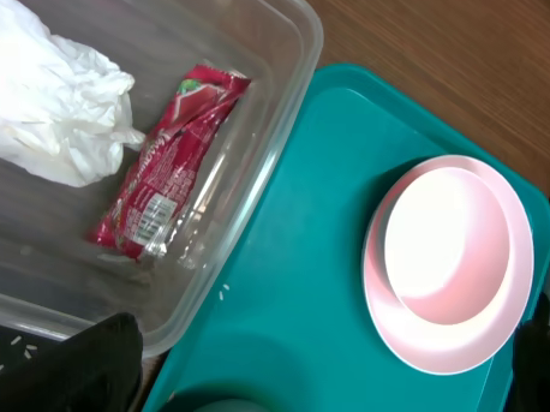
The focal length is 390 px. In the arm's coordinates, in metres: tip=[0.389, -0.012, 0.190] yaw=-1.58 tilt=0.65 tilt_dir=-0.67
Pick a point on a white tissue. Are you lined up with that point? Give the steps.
White tissue: at (37, 103)
Spot straight below the gripper: (210, 254)
Error right in the picture ~ -0.096 m
Error up in the picture ~ 0.087 m
Picture right, in the arm's axes = (cos(yaw), sin(yaw)) = (cos(-1.58), sin(-1.58)) = (-0.009, -1.000)
Picture up, in the arm's axes = (-sin(yaw), cos(yaw)) = (1.000, -0.009)
Move = error right * picture right + error up * picture up = -0.096 * (-0.009, -1.000) + 0.087 * (1.000, -0.009) = (0.088, 0.095) m
Goal = tip + move = (0.389, -0.012) + (0.088, 0.095) = (0.477, 0.083) m
Length of the move = sqrt(0.088**2 + 0.095**2) = 0.129 m
Lined up (within 0.02 m)? 0.129 >= 0.02, so no
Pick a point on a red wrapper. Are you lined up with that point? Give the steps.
Red wrapper: at (157, 184)
Spot straight below the gripper: (210, 254)
Error right in the picture ~ -0.035 m
Error up in the picture ~ 0.048 m
Picture right, in the arm's axes = (cos(yaw), sin(yaw)) = (cos(-1.58), sin(-1.58)) = (-0.009, -1.000)
Picture up, in the arm's axes = (-sin(yaw), cos(yaw)) = (1.000, -0.009)
Move = error right * picture right + error up * picture up = -0.035 * (-0.009, -1.000) + 0.048 * (1.000, -0.009) = (0.048, 0.035) m
Goal = tip + move = (0.389, -0.012) + (0.048, 0.035) = (0.437, 0.023) m
Length of the move = sqrt(0.048**2 + 0.035**2) = 0.059 m
Lined up (within 0.02 m)? 0.059 >= 0.02, so no
